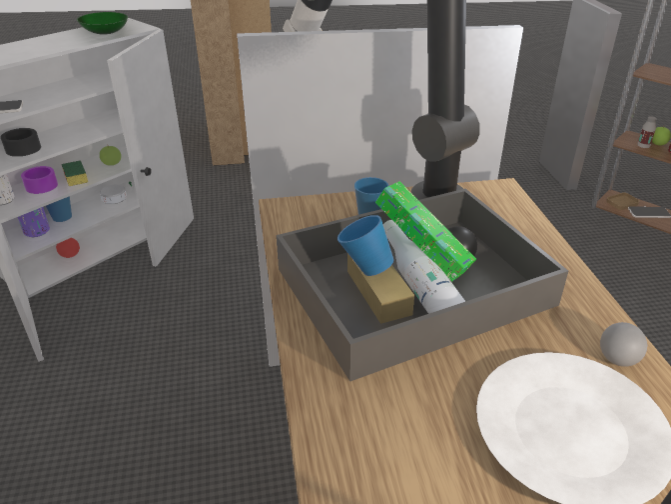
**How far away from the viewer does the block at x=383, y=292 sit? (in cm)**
98.8 cm.

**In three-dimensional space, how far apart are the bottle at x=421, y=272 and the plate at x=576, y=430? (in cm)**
33.3 cm.

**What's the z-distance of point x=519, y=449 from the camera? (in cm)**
78.4 cm.

